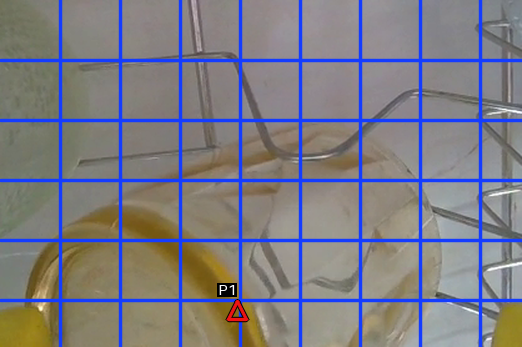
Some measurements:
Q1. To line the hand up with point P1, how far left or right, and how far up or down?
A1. 0.5 centimeters left, 1.5 centimeters up

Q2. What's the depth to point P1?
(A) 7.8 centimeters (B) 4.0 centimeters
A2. (A) 7.8 centimeters

